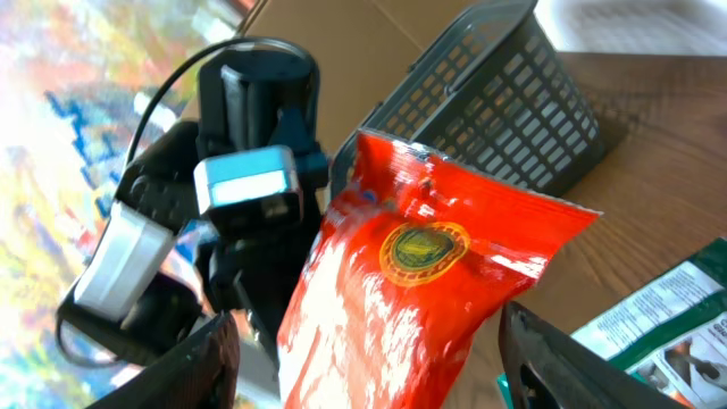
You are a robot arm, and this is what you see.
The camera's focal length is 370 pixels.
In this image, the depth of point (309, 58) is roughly 261 millimetres.
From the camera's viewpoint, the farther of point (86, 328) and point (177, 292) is point (177, 292).
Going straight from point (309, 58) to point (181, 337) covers 370 millimetres.
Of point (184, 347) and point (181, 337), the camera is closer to point (184, 347).
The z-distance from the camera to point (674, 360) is 346 millimetres.
